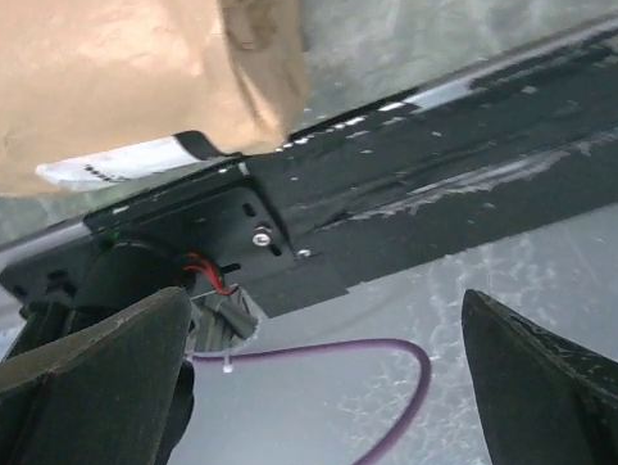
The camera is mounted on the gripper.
The distance from the camera to the spot at (x=37, y=72) comes out to 16.3 centimeters.
distance from the spot at (x=212, y=230) to the spot at (x=180, y=147) is roughly 14.8 centimeters
From where the picture was taken, the spot at (x=249, y=425) is about 47.6 centimeters away.
From where the picture was taken, the spot at (x=504, y=263) is about 33.8 centimeters away.
Along the camera's viewing axis, the spot at (x=534, y=37) is 24.6 centimeters out.
Between the spot at (x=212, y=230) and the spot at (x=125, y=438), the one more in the foreground is the spot at (x=125, y=438).
